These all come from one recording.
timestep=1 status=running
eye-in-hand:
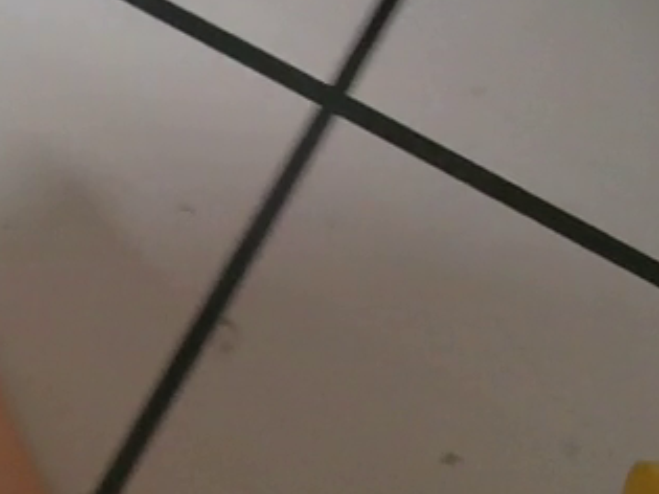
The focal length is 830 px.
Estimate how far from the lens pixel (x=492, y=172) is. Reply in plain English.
It's about 144 mm away.
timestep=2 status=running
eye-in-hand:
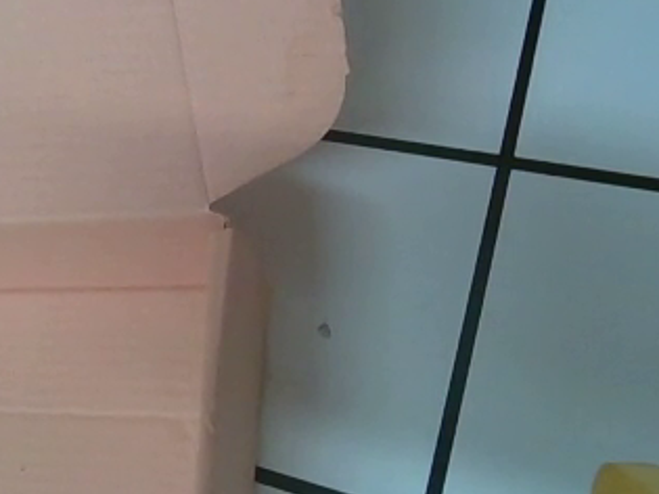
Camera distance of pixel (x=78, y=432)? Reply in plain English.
Estimated at 230 mm.
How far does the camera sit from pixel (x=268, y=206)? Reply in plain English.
Pixel (x=268, y=206) sits about 246 mm away.
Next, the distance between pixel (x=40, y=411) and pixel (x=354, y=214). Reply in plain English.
Roughly 107 mm in a straight line.
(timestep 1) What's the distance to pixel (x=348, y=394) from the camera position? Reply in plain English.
135 mm, roughly.
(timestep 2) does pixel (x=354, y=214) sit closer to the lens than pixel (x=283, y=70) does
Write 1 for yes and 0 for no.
0
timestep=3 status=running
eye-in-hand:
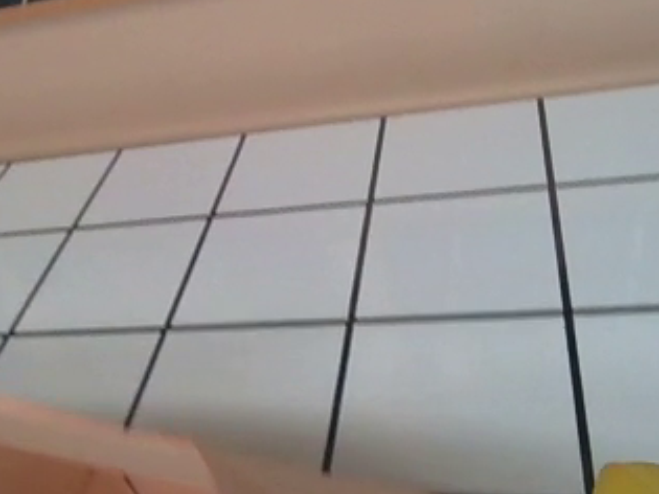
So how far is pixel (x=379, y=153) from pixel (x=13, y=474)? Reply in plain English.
Roughly 321 mm.
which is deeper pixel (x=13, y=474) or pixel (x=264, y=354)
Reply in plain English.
Pixel (x=264, y=354) is deeper.
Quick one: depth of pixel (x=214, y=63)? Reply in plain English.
Maybe 596 mm.
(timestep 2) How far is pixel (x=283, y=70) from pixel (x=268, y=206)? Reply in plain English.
Close to 69 mm.
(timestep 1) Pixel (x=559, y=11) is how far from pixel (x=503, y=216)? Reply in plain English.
They're about 39 mm apart.
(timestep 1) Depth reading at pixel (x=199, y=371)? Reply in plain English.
Roughly 133 mm.
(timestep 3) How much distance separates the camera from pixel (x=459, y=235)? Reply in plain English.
Roughly 451 mm from the viewpoint.
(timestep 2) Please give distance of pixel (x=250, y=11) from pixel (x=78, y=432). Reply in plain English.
About 128 mm apart.
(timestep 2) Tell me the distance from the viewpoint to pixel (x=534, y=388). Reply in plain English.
Somewhere near 216 mm.
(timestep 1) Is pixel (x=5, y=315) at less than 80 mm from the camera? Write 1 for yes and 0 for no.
0
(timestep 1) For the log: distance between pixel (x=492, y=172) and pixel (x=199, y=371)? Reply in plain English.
About 59 mm, straight-line.
